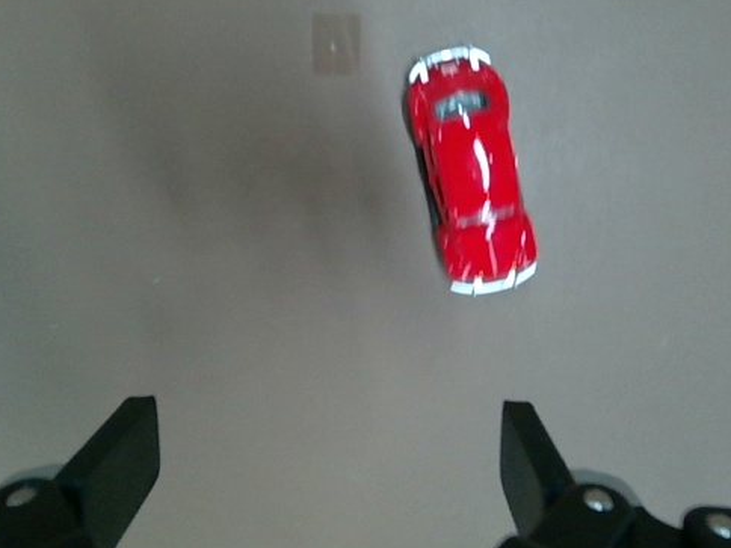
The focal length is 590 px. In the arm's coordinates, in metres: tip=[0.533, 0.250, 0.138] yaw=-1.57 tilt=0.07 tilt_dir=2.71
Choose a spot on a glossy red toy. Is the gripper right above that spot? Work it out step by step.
Glossy red toy: at (455, 94)
Where the gripper would land: (357, 271)
Offset right in the image ≈ 0.046 m
Offset up in the image ≈ 0.089 m
Image right, in the arm's axes = (cos(yaw), sin(yaw)) = (cos(-1.57), sin(-1.57)) = (0.001, -1.000)
Image up, in the arm's axes = (-sin(yaw), cos(yaw)) = (1.000, 0.001)
Move = offset right * image right + offset up * image up = 0.046 * (0.001, -1.000) + 0.089 * (1.000, 0.001) = (0.089, -0.046) m
New position = tip + move = (0.533, 0.250) + (0.089, -0.046) = (0.622, 0.204) m
Distance to move = sqrt(0.089^2 + (-0.046)^2) = 0.100 m
Lined up (within 0.02 m)? 0.100 >= 0.02, so no
